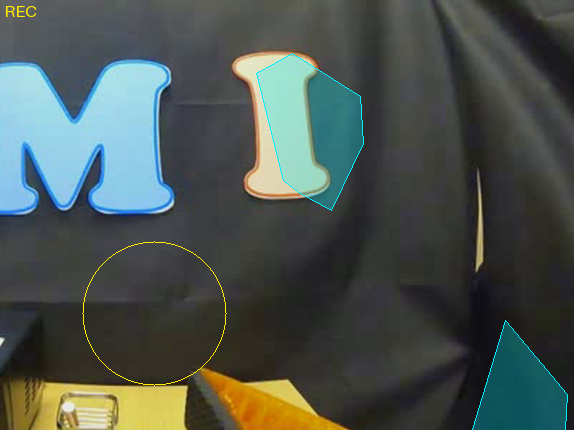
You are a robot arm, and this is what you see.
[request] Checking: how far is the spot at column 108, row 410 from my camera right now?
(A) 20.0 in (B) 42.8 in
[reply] A
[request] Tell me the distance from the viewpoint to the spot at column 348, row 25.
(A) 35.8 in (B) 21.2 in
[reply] A
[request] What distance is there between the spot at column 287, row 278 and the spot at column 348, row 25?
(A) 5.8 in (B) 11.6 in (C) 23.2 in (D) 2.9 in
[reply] C
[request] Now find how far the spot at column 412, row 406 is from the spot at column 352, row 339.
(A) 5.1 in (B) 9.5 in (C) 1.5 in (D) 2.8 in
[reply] B
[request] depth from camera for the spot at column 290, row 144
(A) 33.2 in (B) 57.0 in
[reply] A
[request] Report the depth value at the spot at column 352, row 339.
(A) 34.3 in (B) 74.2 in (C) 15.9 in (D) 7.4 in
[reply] A
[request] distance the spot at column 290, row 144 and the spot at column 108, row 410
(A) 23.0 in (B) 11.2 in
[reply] A
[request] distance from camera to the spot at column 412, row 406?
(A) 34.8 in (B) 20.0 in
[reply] A
